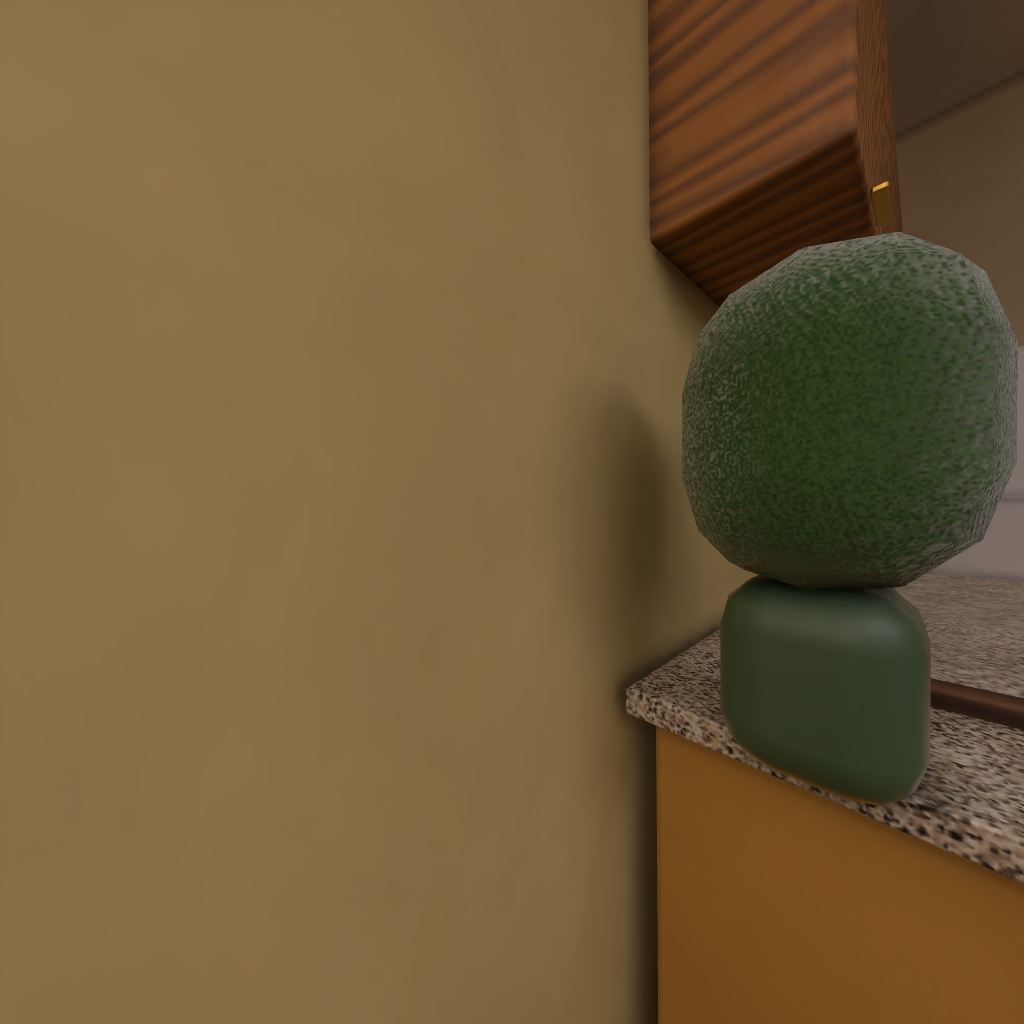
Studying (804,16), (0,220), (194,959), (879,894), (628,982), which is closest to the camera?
(0,220)

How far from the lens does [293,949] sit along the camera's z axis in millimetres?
301

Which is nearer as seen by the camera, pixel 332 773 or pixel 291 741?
pixel 291 741

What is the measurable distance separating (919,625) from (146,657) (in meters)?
0.63

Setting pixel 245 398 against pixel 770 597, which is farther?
pixel 770 597

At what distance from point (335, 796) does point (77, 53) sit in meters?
0.52

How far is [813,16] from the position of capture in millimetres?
509

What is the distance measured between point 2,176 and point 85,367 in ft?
0.32

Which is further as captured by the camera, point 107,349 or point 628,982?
point 628,982

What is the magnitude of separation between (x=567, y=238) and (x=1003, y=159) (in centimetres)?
242.1

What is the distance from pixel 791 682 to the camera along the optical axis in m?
0.39

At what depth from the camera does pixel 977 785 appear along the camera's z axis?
1.257ft

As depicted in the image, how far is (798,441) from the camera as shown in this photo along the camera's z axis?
33.9 centimetres

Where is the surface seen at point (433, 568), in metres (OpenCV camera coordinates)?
(-0.079, 0.057, 0.385)

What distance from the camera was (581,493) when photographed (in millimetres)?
550

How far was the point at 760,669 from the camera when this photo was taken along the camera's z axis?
0.41 m

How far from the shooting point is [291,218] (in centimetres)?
29.7

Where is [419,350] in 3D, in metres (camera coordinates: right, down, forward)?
(-0.090, -0.157, 0.373)

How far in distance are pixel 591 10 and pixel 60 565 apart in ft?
3.01

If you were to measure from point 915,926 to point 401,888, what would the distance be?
1.708 feet

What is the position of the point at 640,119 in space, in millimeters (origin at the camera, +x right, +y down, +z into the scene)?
(221, -674, 658)

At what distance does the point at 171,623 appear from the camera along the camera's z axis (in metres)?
0.25

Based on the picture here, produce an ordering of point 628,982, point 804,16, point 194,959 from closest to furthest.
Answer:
point 194,959
point 804,16
point 628,982
